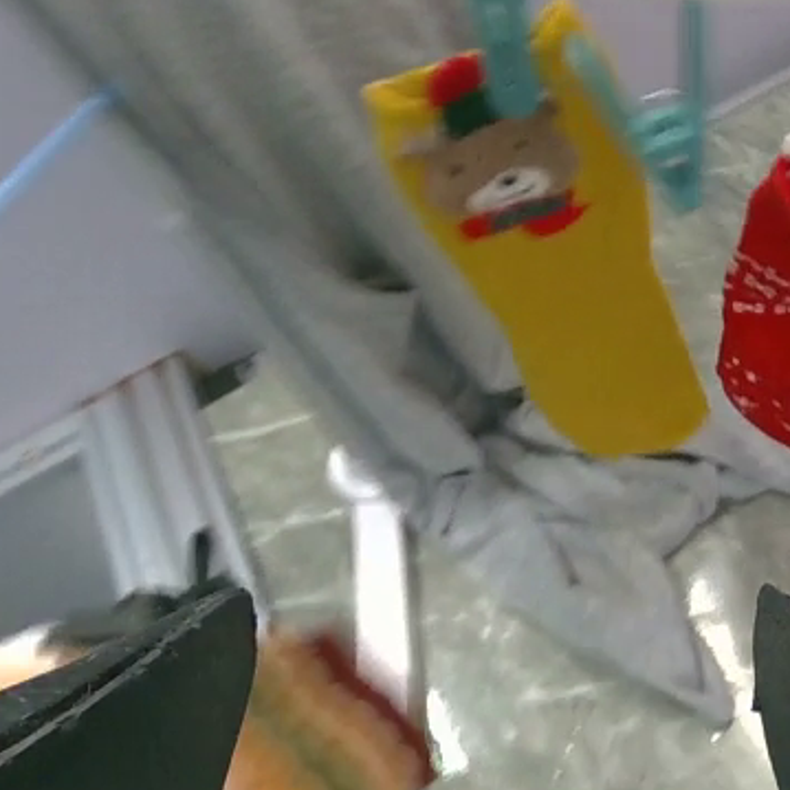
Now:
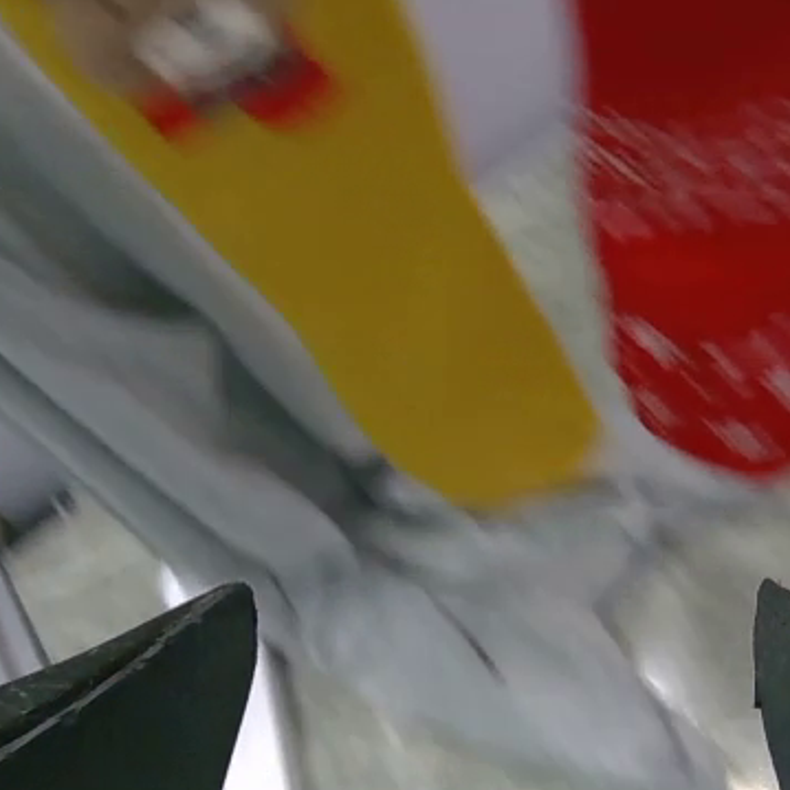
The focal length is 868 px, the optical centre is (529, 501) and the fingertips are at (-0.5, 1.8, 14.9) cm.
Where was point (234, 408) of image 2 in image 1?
[415, 345]
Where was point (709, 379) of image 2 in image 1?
[786, 404]
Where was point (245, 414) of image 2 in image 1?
[421, 349]
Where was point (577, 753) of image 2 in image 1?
[626, 662]
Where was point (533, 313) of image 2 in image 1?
[679, 341]
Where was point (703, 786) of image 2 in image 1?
[714, 708]
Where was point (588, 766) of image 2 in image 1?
[632, 673]
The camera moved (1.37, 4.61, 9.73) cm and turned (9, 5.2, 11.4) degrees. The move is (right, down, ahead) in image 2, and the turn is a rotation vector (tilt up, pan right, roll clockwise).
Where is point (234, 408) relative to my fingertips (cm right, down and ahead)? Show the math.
Match in image 1: (415, 345)
Lens distortion: small
Corrected for the turn = (415, 345) rotated by (-9, -5.2, -11.4) degrees = (321, 514)
Shift in y = 514 − 408 = 106 px
Pixels from centre = 514 − 501 = 13 px
Depth = (focal length × move down − pixels from centre × move ahead) ÷ shift = (868 × 4.61 − 13 × 9.73) ÷ 106 = (4001.48 − 126.49) ÷ 106 = 3874.99 ÷ 106 = 36.6 cm
Right of the camera = (x − centre x) × depth ÷ focal length = (234 − 529) × 36.6 ÷ 868 = -12.4 cm
Down from the camera = (y − centre y) × depth ÷ focal length = (408 − 501) × 36.6 ÷ 868 = -3.9 cm
From the fingertips = (right, down, depth) − fingertips = (-12.4, -3.9, 36.6) − (-0.5, 1.8, 14.9) = (-11.9, -5.7, 21.7) cm
Between the fingers? no
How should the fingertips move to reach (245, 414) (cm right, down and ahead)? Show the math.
Match in image 1: (421, 349)
Lens distortion: small
Corrected for the turn = (421, 349) rotated by (-9, -5.2, -11.4) degrees = (327, 517)
Shift in y = 517 − 414 = 103 px
Pixels from centre = 517 − 501 = 16 px
Depth = (focal length × move down − pixels from centre × move ahead) ÷ shift = (868 × 4.61 − 16 × 9.73) ÷ 103 = (4001.48 − 155.68) ÷ 103 = 3845.8 ÷ 103 = 37.3 cm
Right of the camera = (x − centre x) × depth ÷ focal length = (245 − 529) × 37.3 ÷ 868 = -12.2 cm
Down from the camera = (y − centre y) × depth ÷ focal length = (414 − 501) × 37.3 ÷ 868 = -3.7 cm
From the fingertips = (right, down, depth) − fingertips = (-12.2, -3.7, 37.3) − (-0.5, 1.8, 14.9) = (-11.7, -5.5, 22.4) cm
Between the fingers? no
